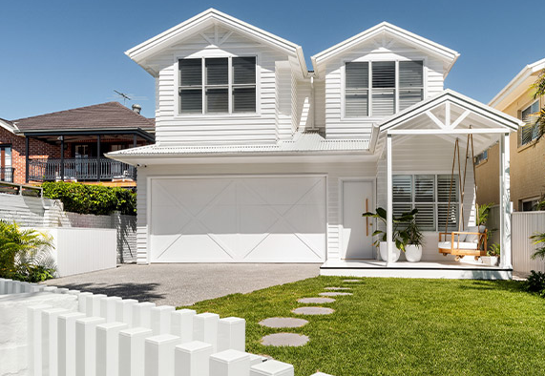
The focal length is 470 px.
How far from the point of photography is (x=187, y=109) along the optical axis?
1382 cm

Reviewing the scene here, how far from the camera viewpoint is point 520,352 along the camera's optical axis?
4.01m

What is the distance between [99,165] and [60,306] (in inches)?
800

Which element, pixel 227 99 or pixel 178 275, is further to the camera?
pixel 227 99

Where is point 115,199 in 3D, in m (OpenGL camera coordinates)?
(-5.16, -0.39, -15.47)

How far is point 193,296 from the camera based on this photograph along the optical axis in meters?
7.63

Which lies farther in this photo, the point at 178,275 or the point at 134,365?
the point at 178,275

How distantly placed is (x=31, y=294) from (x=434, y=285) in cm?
735

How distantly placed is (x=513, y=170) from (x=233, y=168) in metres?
9.30

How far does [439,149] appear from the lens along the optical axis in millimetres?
11996

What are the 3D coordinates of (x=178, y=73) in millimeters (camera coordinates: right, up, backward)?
(-2759, 3376, -13853)

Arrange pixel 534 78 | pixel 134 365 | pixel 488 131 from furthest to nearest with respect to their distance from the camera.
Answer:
pixel 534 78
pixel 488 131
pixel 134 365

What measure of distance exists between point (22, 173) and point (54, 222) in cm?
1122

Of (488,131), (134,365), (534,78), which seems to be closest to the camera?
(134,365)

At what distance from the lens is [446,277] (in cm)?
970

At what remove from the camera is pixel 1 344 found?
2.02 meters

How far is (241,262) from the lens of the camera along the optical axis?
13301mm

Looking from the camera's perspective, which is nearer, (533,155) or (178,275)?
(178,275)

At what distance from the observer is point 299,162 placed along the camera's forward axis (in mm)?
13035

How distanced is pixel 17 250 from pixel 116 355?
8.74 metres

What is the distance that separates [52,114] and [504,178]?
847 inches

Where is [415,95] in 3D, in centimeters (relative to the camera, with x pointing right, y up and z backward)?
(411, 264, -1320)

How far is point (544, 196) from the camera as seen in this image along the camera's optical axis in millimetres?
11123
